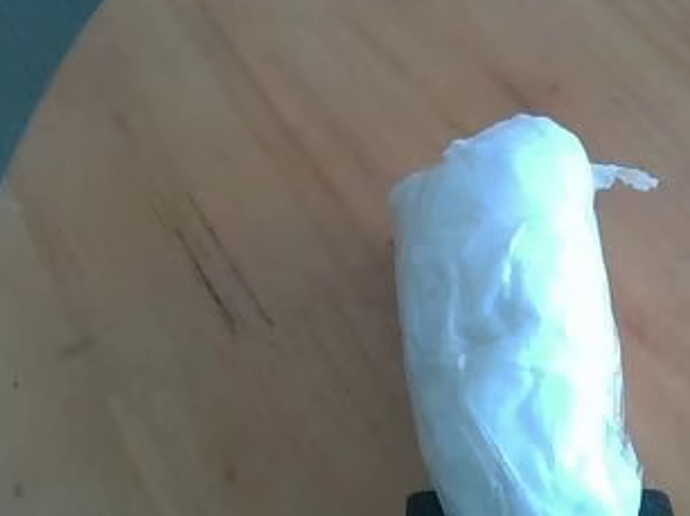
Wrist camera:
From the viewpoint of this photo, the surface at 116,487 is 21.4 cm away.
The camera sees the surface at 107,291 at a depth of 24.4 cm.
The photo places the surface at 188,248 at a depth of 24.7 cm.
